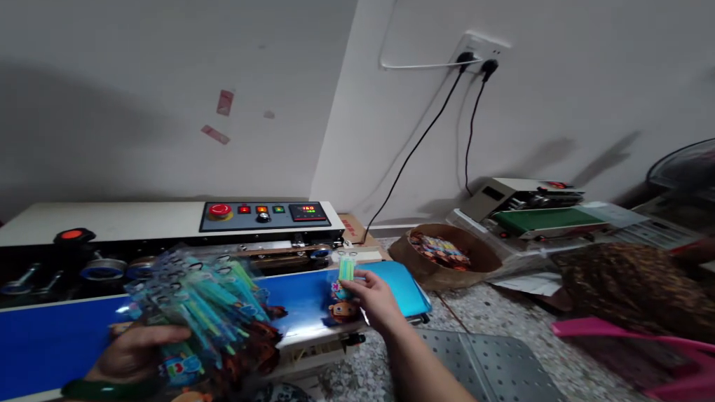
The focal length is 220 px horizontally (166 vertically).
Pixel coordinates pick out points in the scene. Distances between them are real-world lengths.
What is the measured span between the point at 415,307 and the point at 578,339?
1106 mm

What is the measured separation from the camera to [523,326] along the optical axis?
39.69 inches

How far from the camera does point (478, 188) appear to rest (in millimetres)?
1167

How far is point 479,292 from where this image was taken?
1115mm

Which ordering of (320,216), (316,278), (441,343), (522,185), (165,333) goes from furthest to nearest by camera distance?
(522,185), (441,343), (320,216), (316,278), (165,333)

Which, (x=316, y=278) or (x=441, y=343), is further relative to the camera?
(x=441, y=343)

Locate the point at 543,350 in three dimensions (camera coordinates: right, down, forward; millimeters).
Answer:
(726, 787, 928)

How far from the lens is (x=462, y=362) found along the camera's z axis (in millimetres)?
658

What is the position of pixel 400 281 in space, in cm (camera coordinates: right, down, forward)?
(9.1, 23.6, 48.5)

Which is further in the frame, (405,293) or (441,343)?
(441,343)

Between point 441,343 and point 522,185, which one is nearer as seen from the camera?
point 441,343

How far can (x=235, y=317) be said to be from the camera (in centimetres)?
19.6

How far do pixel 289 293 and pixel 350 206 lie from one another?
2.042 ft

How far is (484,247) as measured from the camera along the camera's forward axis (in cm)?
110.2

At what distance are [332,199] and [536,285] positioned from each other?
1084 millimetres

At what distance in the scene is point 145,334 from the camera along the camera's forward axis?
0.16m

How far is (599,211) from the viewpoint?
1.25m

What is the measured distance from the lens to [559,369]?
0.87 m

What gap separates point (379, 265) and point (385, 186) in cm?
53.5

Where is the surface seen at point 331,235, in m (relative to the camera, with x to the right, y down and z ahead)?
(-0.060, 0.105, 0.487)

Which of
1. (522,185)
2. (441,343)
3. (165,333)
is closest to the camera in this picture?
(165,333)

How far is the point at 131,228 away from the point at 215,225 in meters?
0.13

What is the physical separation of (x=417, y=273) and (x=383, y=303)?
714 mm
